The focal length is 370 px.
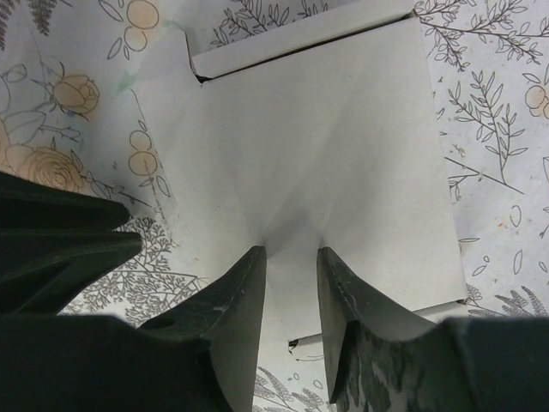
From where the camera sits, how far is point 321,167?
0.523 ft

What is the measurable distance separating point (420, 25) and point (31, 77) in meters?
0.165

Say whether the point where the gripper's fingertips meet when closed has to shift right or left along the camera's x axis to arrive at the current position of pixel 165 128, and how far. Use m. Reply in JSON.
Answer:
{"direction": "left", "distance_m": 0.054}

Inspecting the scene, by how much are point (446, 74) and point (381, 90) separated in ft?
0.102

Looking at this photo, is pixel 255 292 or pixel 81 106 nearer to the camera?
pixel 255 292

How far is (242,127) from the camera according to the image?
159mm

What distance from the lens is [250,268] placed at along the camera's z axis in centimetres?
11.4

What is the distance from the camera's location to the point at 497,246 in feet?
0.577

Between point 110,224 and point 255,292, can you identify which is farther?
point 110,224

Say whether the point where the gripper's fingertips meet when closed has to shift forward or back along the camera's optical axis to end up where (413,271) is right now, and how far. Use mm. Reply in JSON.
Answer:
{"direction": "forward", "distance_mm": 22}

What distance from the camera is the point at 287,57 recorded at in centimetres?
14.9

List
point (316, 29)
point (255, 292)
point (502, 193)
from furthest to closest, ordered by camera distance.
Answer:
1. point (502, 193)
2. point (316, 29)
3. point (255, 292)

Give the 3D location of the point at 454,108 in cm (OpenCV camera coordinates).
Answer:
(7.9, -4.3, 15.9)

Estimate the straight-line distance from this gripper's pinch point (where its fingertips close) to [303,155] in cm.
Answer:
4.3

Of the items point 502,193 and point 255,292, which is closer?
point 255,292

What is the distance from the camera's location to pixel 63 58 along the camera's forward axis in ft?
0.520

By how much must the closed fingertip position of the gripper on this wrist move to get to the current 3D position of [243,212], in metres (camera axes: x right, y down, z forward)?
(-0.021, -0.017, 0.021)

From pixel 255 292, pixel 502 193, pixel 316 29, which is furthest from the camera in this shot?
pixel 502 193

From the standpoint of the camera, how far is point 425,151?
15.7 cm

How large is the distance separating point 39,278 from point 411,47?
162mm

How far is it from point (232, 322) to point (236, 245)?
10.1cm

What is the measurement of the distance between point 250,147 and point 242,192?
0.021 m

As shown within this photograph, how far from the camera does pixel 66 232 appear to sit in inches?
5.19

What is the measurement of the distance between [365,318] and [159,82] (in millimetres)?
132

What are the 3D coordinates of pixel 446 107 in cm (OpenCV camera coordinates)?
(7.6, -4.3, 15.9)

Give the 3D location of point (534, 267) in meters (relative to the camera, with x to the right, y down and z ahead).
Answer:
(0.131, 0.031, 0.178)

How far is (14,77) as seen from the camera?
0.529 feet
